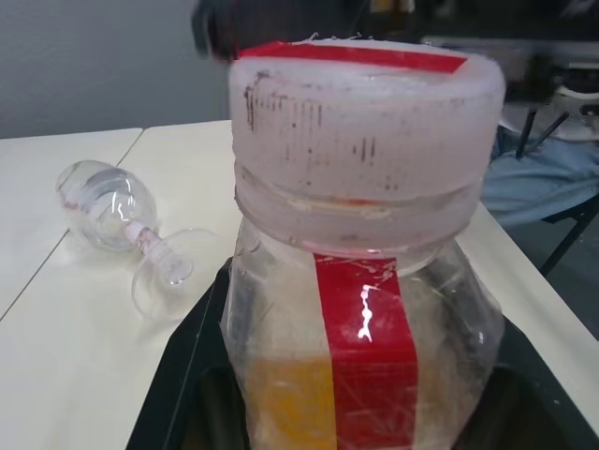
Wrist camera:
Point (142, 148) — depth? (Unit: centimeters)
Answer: The z-distance from the camera to point (142, 148) is 49.6 centimeters.
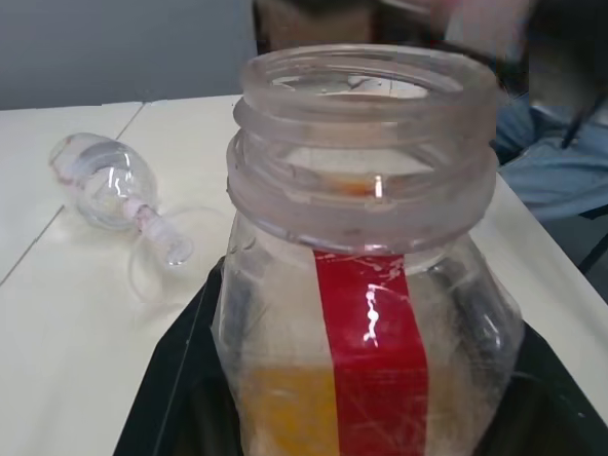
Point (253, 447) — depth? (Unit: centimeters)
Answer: The z-distance from the camera to point (253, 447) is 6.4 centimeters.
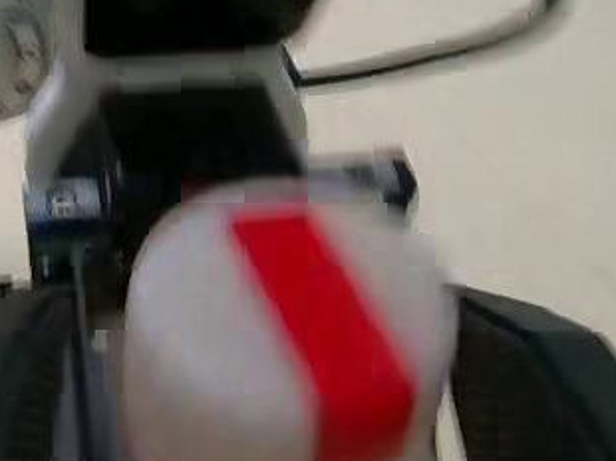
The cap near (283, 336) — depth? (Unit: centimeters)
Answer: The z-distance from the camera to the cap near (283, 336) is 8.8 centimeters.
